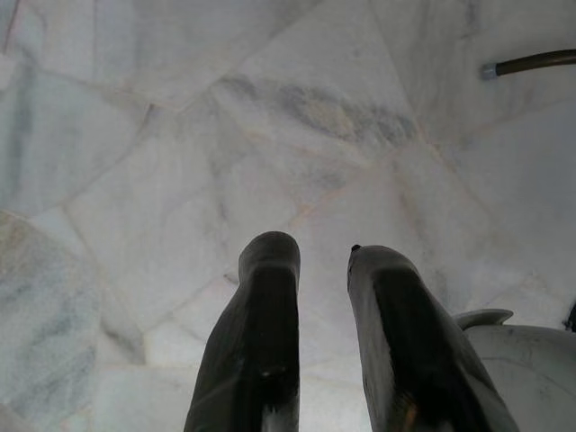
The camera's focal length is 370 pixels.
So how far away from us is pixel x=461, y=269 in this picture, in millimetres?
Answer:
645 mm.
I'd like to know the distance between pixel x=385, y=208 and pixel x=132, y=63. (Unit: millimetres)
Answer:
625 mm.
How far off is pixel x=344, y=237 from whoever took this picture, in millimetres?
Answer:
680 mm.
Answer this for the image: pixel x=503, y=284 closer to the camera than pixel x=141, y=108?
Answer:
Yes.
Farther one, pixel x=385, y=208 or pixel x=132, y=63?
Answer:
Pixel x=132, y=63.
